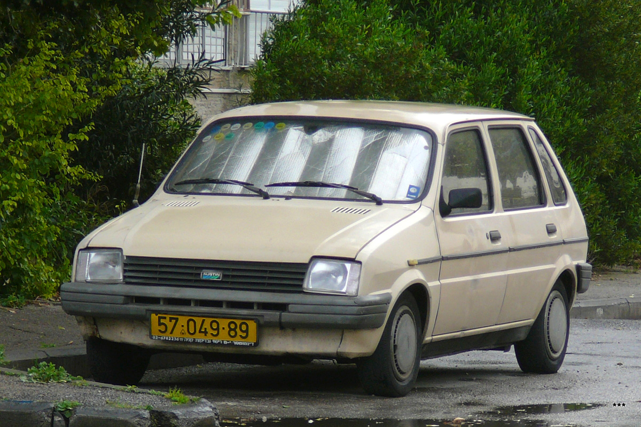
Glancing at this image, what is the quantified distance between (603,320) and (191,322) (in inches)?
482

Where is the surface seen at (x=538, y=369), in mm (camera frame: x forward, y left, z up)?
(17312, -1586, -1135)

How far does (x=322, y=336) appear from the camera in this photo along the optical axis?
13078 mm

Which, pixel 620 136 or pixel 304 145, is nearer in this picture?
pixel 304 145

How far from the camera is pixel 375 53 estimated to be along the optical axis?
27.0 metres

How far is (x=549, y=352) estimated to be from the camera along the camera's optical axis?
56.9 feet

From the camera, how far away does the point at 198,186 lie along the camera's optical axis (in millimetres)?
15453

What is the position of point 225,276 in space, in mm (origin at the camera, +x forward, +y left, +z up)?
(13203, 530, -349)

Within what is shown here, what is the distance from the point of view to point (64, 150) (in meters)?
19.9

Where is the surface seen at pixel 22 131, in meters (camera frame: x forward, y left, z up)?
(19.12, 2.40, 0.66)

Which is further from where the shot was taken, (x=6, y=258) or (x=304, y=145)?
(x=6, y=258)

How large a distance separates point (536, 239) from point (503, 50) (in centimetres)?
1507

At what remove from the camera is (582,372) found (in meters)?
17.4

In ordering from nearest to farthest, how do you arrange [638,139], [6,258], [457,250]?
[457,250] < [6,258] < [638,139]

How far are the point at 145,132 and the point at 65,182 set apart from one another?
12.1 feet

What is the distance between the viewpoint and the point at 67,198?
21547 mm

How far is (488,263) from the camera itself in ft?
51.2

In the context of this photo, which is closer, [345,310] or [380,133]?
[345,310]

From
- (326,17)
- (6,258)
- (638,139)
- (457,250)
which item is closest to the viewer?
(457,250)

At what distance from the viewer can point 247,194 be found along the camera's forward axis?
14.9 m

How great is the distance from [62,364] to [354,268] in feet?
11.4

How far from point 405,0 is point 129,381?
708 inches

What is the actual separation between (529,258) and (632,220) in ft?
58.2
